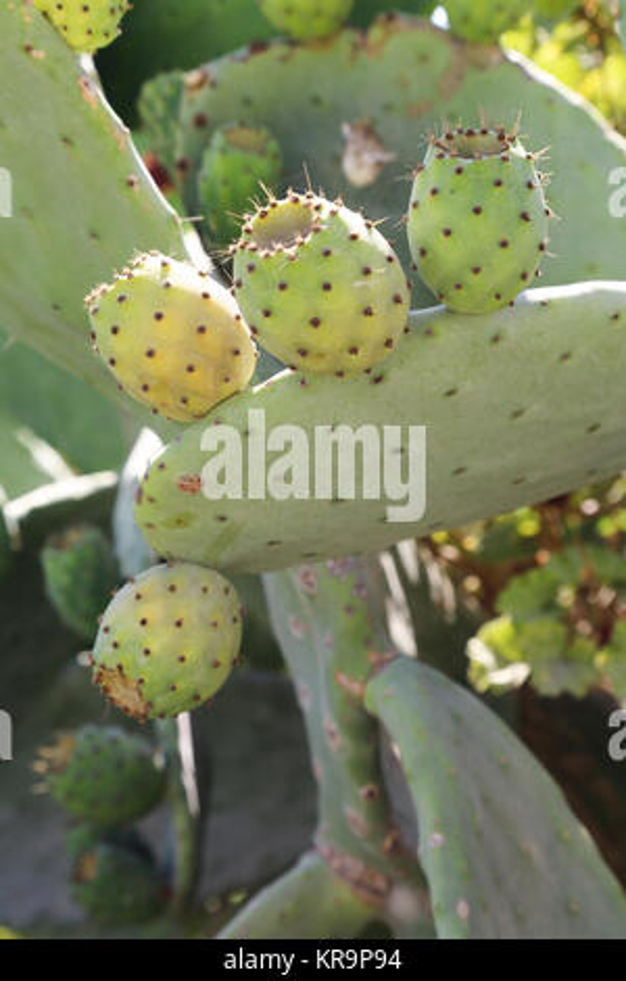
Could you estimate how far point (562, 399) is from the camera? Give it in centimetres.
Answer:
78.9 centimeters
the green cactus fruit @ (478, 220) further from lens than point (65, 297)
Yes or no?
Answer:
no
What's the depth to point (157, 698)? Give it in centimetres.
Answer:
76.8 centimeters
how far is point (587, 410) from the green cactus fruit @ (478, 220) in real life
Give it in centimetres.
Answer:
10.1 centimeters
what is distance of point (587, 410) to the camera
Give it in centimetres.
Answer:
79.9 centimeters
